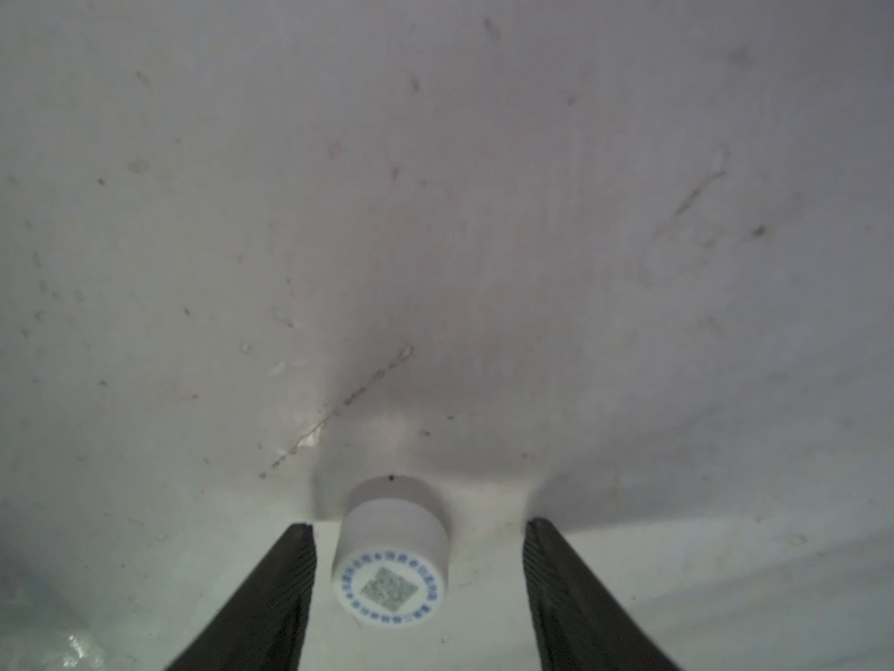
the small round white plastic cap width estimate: 2.8 centimeters
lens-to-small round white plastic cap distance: 9.1 centimeters
